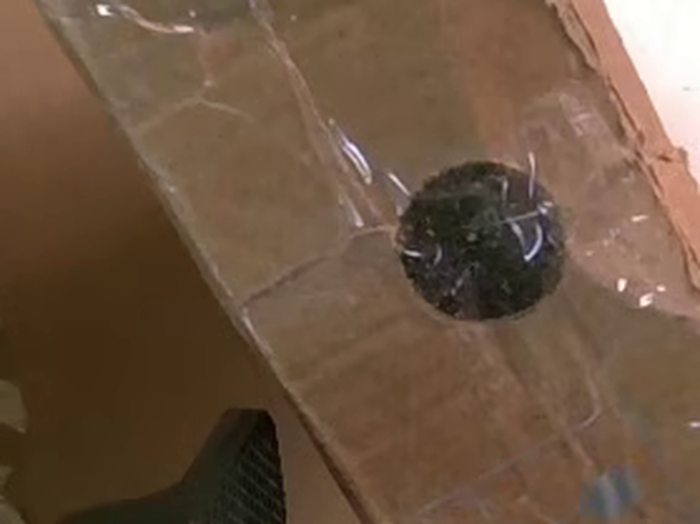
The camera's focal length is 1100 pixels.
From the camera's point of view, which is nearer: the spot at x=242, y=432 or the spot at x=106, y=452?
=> The spot at x=242, y=432
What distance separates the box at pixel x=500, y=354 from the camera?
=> About 13.0 cm
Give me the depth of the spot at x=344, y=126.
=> About 12.7 cm
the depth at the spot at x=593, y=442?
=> About 13.0 cm
